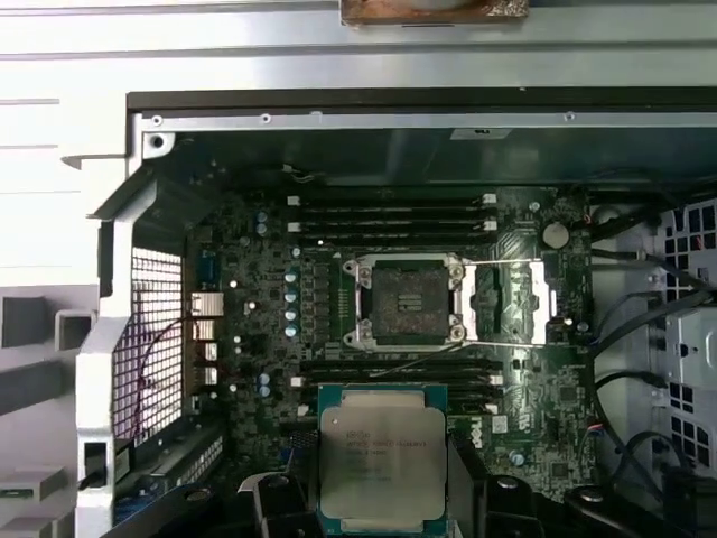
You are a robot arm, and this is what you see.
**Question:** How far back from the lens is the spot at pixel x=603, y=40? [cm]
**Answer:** 38.1 cm

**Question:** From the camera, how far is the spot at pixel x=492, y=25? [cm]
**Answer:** 38.3 cm

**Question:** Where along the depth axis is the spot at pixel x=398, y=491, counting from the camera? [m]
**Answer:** 0.150 m

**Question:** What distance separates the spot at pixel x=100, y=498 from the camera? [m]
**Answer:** 0.193 m

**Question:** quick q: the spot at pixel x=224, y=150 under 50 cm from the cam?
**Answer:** yes

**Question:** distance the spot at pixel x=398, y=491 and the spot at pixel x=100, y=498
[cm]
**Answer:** 13.6 cm

